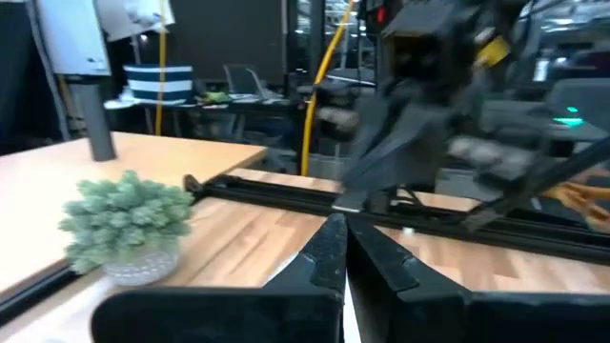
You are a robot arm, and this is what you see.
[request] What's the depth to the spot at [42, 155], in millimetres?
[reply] 973 mm
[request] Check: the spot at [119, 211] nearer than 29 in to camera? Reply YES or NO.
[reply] YES
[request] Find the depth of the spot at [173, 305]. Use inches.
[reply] 1.4 in
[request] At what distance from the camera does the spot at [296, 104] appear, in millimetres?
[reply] 2167 mm
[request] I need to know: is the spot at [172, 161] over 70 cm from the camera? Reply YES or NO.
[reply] YES
